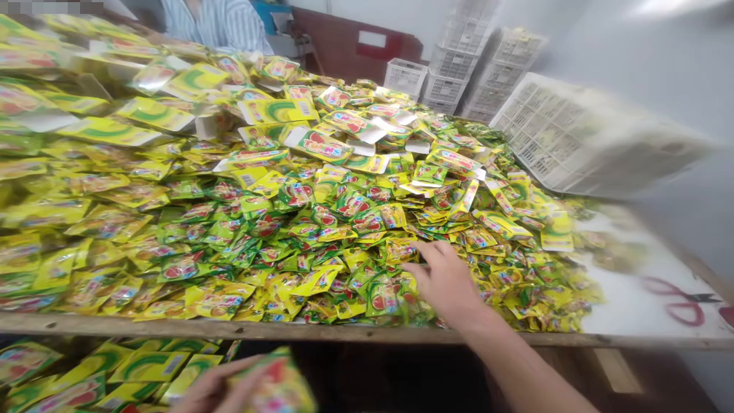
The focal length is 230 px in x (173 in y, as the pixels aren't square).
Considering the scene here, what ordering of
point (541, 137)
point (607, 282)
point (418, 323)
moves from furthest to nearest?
point (541, 137) → point (607, 282) → point (418, 323)

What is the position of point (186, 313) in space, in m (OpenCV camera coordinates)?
(-0.237, 0.192, 0.394)

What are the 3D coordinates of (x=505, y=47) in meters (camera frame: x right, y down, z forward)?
(1.278, -1.994, 1.749)

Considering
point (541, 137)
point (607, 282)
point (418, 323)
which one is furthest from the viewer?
point (541, 137)

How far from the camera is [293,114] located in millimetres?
477

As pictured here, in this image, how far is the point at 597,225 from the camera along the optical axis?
0.600 meters

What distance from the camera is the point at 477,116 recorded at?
99.11 inches

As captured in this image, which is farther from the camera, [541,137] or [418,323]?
[541,137]

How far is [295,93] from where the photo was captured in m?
0.555

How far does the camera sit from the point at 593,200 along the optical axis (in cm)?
65.6

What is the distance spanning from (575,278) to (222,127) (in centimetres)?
85.7

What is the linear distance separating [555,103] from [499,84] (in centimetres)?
210.0

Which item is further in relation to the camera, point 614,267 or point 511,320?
point 614,267

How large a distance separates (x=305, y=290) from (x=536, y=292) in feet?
1.219

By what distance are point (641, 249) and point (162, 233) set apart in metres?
1.111

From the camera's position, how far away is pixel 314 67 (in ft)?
9.806

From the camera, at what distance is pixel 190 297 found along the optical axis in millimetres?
413

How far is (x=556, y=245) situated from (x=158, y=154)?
2.628ft

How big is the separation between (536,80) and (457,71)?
6.389 feet

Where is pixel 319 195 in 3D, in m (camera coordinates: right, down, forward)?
(-0.082, -0.030, 0.454)

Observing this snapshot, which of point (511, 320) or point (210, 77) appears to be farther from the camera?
point (210, 77)

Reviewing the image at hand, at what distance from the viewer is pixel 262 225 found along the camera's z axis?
1.296ft

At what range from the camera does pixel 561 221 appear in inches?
17.56
